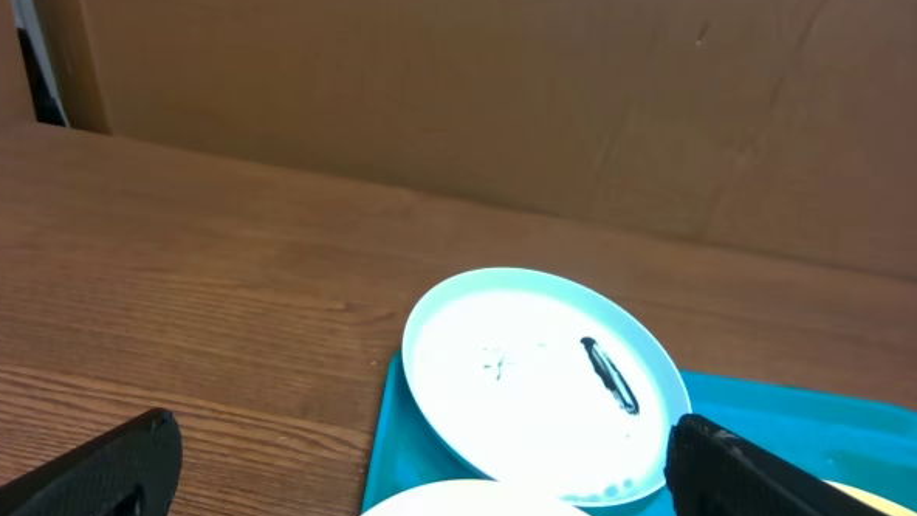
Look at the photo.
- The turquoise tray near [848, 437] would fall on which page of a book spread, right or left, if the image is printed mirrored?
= left
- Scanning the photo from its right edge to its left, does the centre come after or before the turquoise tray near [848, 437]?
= after
